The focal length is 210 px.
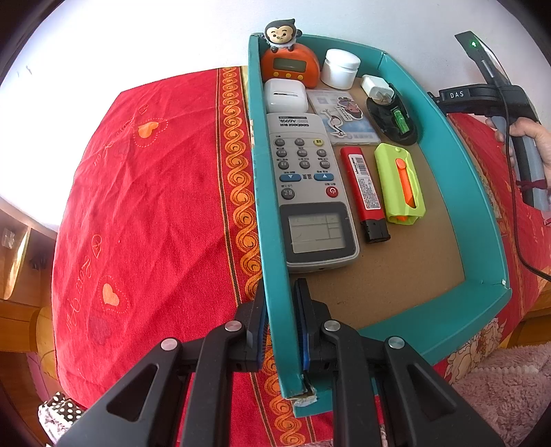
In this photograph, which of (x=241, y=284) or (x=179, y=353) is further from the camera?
(x=241, y=284)

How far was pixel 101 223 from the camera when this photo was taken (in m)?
0.144

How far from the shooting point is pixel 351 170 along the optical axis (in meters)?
0.169

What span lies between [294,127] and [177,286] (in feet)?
0.537

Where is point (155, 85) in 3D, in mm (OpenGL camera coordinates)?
(-176, 208, -212)

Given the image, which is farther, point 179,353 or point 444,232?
point 444,232

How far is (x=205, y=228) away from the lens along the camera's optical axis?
15.5 centimetres

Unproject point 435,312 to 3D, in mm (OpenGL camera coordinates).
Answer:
(133, -70, -130)

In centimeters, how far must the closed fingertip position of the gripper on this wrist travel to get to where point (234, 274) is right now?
3.4

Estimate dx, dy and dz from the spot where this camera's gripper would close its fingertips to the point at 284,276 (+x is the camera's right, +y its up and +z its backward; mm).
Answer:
(4, 13, 34)

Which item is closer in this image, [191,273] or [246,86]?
[191,273]

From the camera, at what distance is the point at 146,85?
0.699 ft

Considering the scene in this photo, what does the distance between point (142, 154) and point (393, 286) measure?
26.3 cm

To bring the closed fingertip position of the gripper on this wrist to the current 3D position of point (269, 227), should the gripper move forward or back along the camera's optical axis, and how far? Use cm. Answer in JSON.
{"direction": "back", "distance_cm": 2.8}

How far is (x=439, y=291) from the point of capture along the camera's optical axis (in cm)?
14.7

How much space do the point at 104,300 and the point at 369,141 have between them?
0.292 metres

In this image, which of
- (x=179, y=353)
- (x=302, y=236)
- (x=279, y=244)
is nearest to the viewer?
(x=179, y=353)

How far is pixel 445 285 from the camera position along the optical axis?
149 millimetres

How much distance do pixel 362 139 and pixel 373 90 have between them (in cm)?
10.3

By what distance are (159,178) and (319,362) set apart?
0.184 meters

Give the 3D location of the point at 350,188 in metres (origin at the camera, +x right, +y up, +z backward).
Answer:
(0.063, 0.035, -0.170)

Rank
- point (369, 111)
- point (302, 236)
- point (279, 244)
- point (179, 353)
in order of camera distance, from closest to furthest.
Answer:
1. point (179, 353)
2. point (279, 244)
3. point (302, 236)
4. point (369, 111)

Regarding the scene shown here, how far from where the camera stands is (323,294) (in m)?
0.143

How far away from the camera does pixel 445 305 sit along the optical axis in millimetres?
133

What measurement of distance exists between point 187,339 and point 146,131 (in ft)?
0.697

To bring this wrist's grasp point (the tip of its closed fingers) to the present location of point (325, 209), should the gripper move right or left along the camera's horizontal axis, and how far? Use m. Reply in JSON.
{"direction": "right", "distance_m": 0.035}

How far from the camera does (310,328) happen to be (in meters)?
0.080
